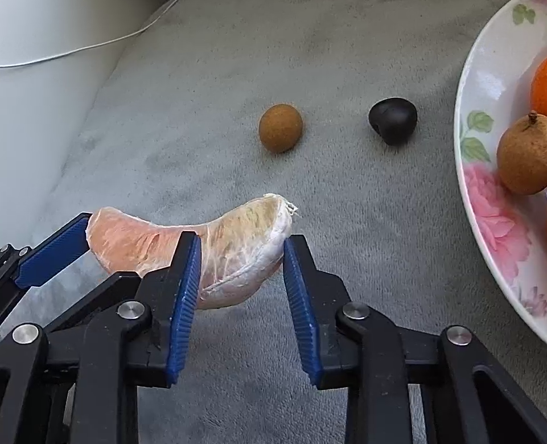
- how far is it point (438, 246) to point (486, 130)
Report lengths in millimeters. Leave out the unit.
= 53
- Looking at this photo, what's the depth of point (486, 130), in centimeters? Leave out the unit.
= 12.1
